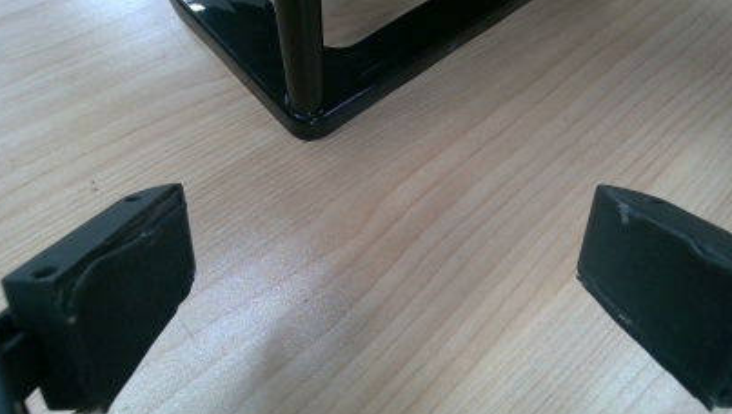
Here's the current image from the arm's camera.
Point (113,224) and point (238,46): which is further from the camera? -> point (238,46)
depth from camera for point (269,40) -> 19.2 centimeters
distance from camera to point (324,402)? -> 13.6 centimeters
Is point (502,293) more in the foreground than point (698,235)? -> no
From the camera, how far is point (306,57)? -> 14.8 centimeters
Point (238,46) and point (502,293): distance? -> 16.5 centimeters
